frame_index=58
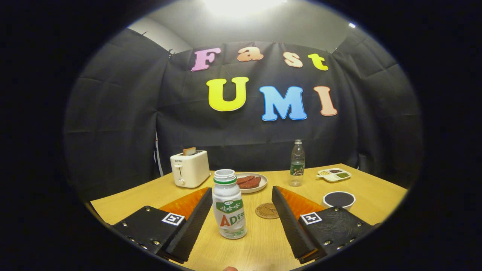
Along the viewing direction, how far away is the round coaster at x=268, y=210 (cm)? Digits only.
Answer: 27.0
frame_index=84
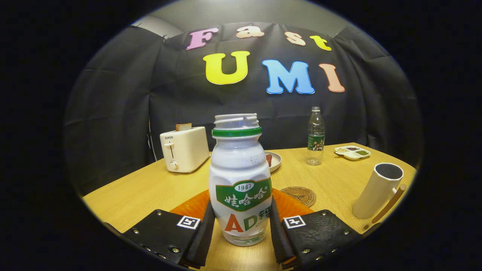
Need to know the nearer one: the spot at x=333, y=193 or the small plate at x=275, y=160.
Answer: spot at x=333, y=193
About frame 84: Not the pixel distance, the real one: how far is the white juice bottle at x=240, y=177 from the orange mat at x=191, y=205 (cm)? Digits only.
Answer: 5.9
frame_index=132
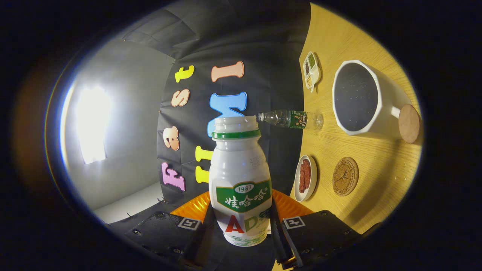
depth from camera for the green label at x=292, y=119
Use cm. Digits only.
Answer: 33.4
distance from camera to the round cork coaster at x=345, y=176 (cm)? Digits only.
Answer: 15.1
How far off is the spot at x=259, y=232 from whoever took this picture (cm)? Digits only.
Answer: 9.0
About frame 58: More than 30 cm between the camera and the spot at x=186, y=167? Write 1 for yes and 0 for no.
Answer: 1
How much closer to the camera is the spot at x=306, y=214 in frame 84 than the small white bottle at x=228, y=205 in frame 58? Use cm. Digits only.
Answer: 9.4
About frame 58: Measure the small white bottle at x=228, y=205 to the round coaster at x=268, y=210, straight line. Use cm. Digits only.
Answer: 17.3
